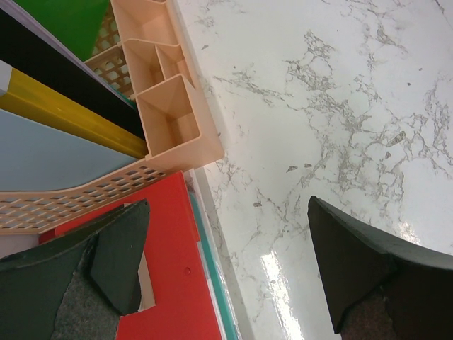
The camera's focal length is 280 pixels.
Input: Are the parallel jaws to the left of the red plastic folder at 182,314?
Output: No
Input: With the gripper fixed, is moving the peach desk organiser at 175,112 to the right what it would take to align them?
Output: Yes
Input: Across the image, toward the peach desk organiser at 175,112, which way does the bare marble at 329,92 need to go? Left or right?
Output: left
Input: Picture-wise, does getting the bare marble at 329,92 to the red plastic folder at 182,314 require moving it down or up?
Output: down
Input: The peach desk organiser at 175,112 won't move. To reach it, does the red plastic folder at 182,314 go up or down in the image?
Output: up
